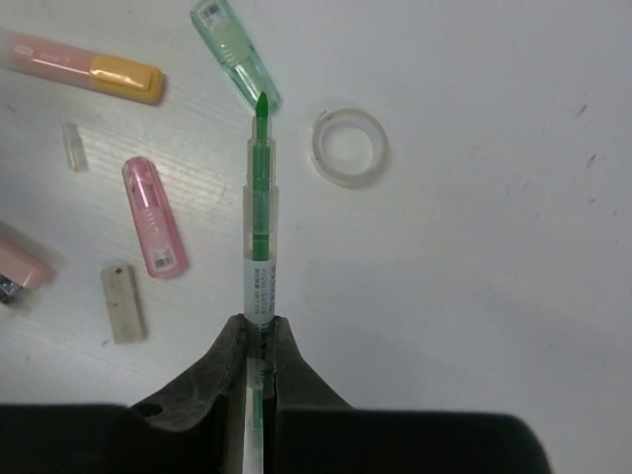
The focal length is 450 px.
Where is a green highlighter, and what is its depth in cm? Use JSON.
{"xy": [216, 23], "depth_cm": 30.0}
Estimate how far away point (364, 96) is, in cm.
31.8
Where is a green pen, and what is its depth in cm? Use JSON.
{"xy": [260, 191], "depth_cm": 12.7}
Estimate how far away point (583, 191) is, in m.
0.33
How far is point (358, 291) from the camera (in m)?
0.33
